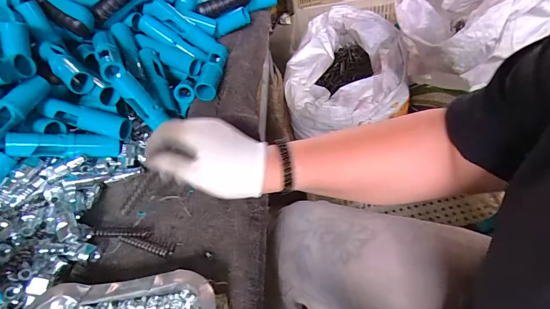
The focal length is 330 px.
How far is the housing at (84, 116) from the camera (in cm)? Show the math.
Endpoints: (39, 106), (130, 130)
Real span ~ 12.6 cm
Span in the image = sqrt((130 - 39)**2 + (130 - 106)**2) = 94 px
Depth = focal length * real span / span in the image = 330 * 12.6 / 94 = 44.2 cm
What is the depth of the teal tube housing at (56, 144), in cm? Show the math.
Endpoints: (4, 144), (121, 144)
Real span ~ 14.9 cm
Span in the image = 121 - 4 = 117 px
Depth = focal length * real span / span in the image = 330 * 14.9 / 117 = 42.0 cm
